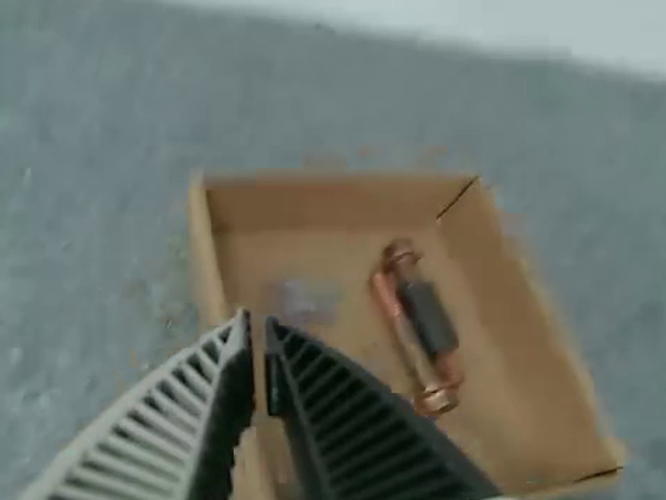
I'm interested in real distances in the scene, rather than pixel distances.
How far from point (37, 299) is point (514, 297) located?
21.1 cm

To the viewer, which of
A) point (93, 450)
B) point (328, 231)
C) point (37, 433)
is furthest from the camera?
point (328, 231)

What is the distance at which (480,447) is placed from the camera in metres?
0.292

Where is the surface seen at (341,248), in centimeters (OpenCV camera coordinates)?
(0.4, -0.1, 32.4)

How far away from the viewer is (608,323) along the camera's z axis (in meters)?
0.366

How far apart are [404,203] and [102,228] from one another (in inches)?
5.76

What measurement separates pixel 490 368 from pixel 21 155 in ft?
0.801

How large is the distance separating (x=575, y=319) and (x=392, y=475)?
30.4cm

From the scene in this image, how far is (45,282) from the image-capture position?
263 mm

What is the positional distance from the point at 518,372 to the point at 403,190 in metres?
0.102

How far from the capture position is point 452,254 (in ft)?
1.112

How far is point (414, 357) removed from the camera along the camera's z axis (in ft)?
0.956

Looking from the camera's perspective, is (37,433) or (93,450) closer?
(93,450)

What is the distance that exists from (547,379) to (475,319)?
4.7 cm

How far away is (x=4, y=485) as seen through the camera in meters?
0.222

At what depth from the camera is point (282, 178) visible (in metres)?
0.284

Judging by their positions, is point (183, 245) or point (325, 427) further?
point (183, 245)

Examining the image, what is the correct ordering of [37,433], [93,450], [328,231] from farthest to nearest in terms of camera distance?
1. [328,231]
2. [37,433]
3. [93,450]

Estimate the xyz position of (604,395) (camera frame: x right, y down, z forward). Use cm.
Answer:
(13.9, 7.5, 33.5)

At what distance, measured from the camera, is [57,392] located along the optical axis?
24.1 centimetres

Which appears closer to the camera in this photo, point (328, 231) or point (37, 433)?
point (37, 433)

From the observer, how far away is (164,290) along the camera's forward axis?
27.7 cm

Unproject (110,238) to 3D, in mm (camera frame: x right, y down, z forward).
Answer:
(-99, -5, 283)
